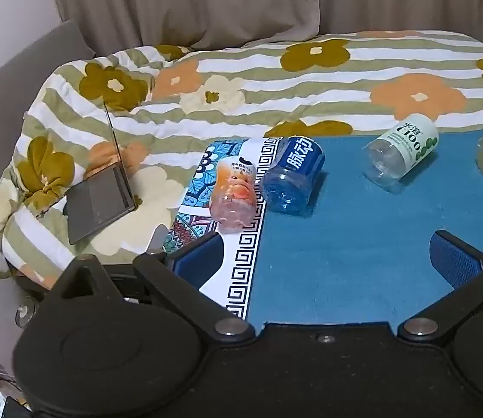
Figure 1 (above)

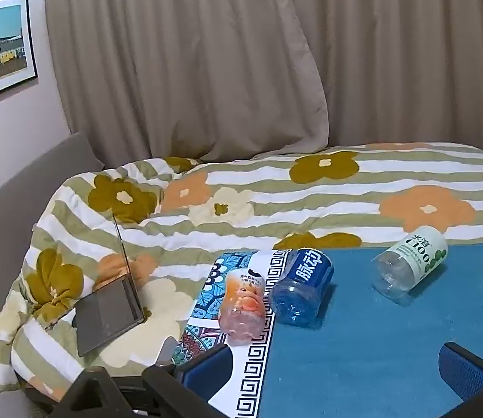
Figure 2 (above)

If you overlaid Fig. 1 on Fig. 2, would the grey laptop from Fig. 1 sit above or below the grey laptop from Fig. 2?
above
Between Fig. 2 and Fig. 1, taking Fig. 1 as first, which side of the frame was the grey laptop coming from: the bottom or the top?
the top
